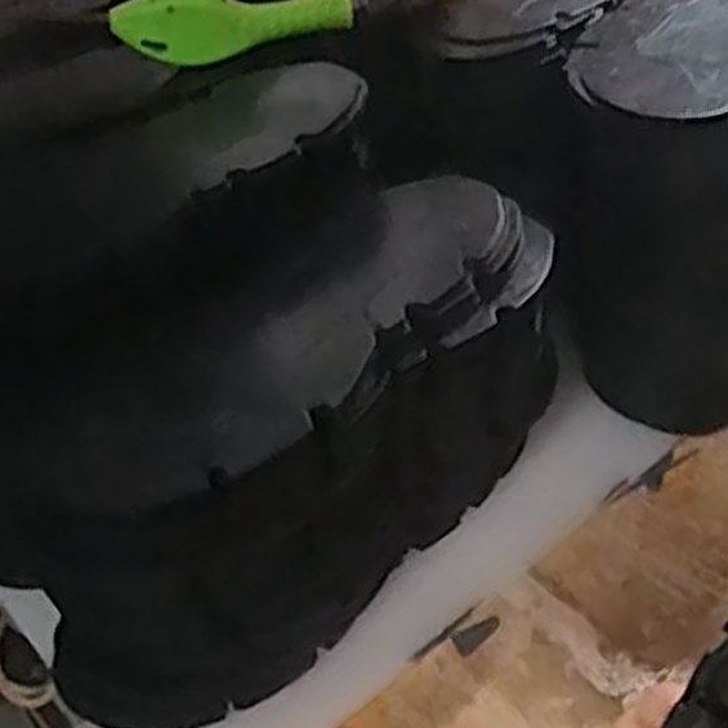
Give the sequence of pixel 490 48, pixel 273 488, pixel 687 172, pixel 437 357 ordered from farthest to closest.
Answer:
pixel 490 48
pixel 687 172
pixel 437 357
pixel 273 488

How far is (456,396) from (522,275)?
2.57 inches

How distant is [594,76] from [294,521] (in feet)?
0.893

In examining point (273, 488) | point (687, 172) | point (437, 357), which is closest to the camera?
point (273, 488)

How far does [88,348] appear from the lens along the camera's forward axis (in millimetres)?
513

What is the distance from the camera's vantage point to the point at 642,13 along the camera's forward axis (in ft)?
1.819

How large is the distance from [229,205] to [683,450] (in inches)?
11.37

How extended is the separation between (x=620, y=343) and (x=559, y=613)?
0.158 m

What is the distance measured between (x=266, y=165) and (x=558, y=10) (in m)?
0.201

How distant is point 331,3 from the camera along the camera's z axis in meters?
0.580

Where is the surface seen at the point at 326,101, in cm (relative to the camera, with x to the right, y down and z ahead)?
(-1.9, -13.5, 53.1)

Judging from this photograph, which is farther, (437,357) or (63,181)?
(63,181)

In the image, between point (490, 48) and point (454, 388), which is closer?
point (454, 388)

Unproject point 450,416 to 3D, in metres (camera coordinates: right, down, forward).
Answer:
(0.041, 0.025, 0.489)

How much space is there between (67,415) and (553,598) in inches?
10.07

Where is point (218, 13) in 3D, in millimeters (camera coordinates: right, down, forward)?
(-78, -189, 564)

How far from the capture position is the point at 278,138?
50.2cm

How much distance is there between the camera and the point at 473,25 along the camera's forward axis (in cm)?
57.4

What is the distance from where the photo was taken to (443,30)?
0.572 meters

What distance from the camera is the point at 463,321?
0.468m

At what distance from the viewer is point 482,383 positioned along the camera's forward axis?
494mm

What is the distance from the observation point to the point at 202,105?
1.779 ft

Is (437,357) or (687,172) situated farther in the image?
(687,172)
